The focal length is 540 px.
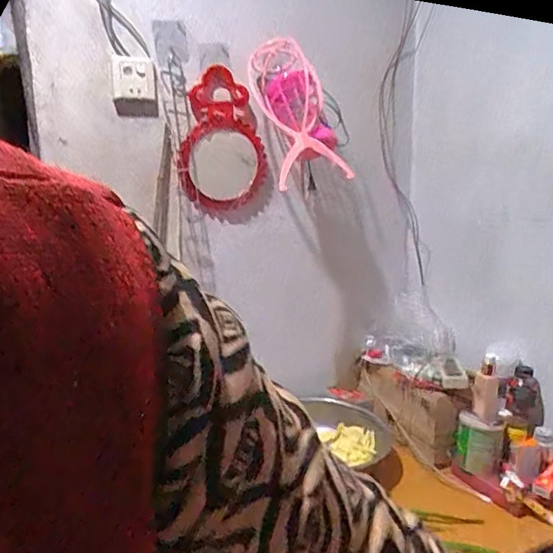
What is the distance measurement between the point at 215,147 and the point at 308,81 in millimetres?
270

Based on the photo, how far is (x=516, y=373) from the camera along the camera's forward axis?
1.226 meters

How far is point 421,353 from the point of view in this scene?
1372 mm

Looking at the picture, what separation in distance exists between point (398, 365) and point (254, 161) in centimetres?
63.0

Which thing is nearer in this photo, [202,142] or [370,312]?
[202,142]

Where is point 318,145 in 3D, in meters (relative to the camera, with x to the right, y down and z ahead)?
(0.089, -0.280, 1.163)

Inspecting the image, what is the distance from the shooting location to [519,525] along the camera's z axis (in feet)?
3.786

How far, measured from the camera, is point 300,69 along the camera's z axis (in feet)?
3.804

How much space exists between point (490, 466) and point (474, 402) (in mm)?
145

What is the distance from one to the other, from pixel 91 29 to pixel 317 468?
1081 mm

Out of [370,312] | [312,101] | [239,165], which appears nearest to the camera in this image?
[312,101]

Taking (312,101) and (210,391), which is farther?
(312,101)

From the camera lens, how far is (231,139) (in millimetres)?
1282

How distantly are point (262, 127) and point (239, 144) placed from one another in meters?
0.069

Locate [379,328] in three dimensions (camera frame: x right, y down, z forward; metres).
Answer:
(0.277, 0.140, 1.463)

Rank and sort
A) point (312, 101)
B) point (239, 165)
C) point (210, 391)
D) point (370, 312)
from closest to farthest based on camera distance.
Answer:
point (210, 391) → point (312, 101) → point (239, 165) → point (370, 312)

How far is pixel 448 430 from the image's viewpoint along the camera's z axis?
1.307 metres

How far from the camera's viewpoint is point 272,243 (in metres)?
1.469

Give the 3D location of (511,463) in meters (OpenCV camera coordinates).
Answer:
(0.528, 0.422, 1.222)

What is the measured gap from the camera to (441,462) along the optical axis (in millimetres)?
1314

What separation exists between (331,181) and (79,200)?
4.210 ft

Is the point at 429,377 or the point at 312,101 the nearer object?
the point at 312,101

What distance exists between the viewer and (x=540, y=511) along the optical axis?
1.142 m
